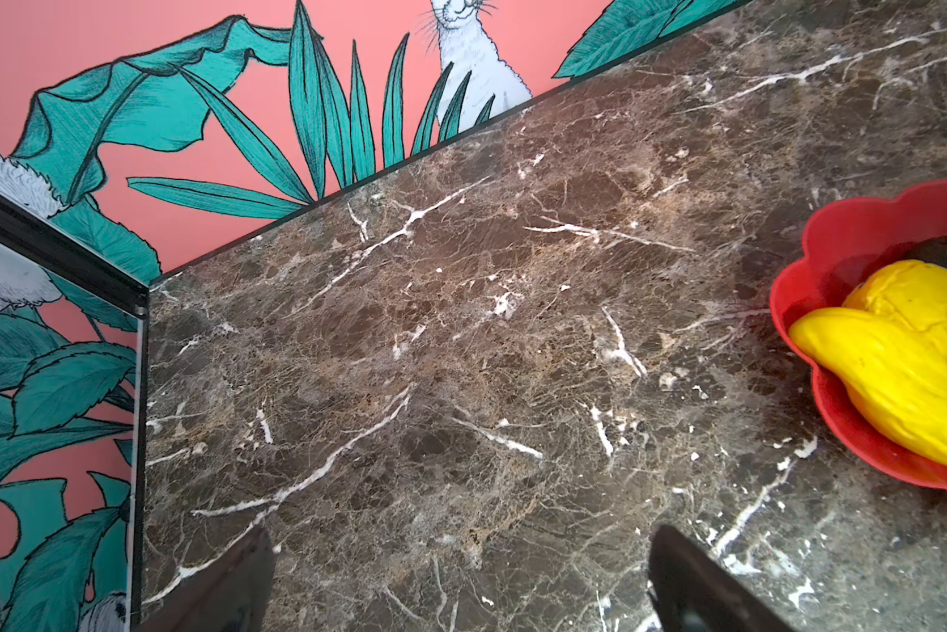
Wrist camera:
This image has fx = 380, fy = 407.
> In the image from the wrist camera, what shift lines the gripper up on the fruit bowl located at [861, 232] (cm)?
31.2 centimetres right / 1.8 centimetres up
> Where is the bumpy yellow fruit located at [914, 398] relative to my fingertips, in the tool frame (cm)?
26.8 centimetres right / 4.7 centimetres down / 12.2 centimetres forward
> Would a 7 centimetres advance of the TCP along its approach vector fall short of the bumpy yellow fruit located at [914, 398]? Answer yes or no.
Yes
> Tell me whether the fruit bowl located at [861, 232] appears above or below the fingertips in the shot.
Above
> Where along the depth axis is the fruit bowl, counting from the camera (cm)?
29.7 centimetres
